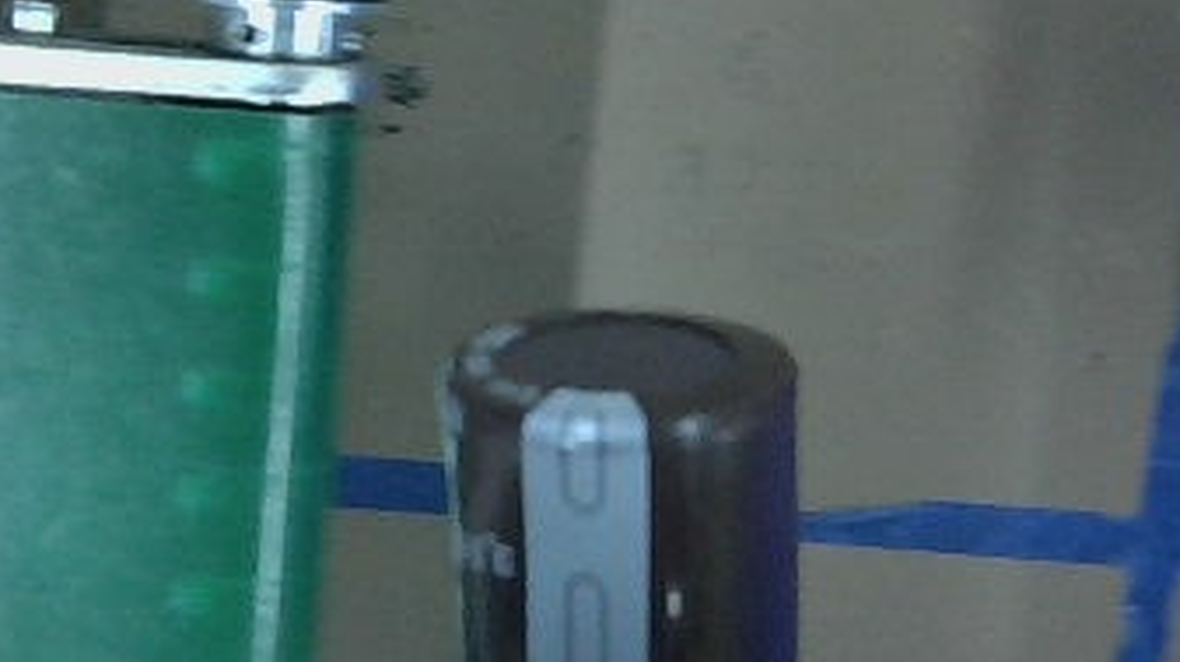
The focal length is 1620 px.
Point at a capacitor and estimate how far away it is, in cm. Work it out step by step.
Location: (618, 443)
Edges: (467, 658), (792, 650)
Apparent span = sqrt((792 - 467)**2 + (658 - 650)**2) = 325 px
Real span ~ 2.8 cm
Distance = focal length * real span / apparent span = 1620 * 2.8 / 325 = 14.0 cm
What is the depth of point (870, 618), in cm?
29.9
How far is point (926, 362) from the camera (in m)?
0.290
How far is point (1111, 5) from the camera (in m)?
0.279
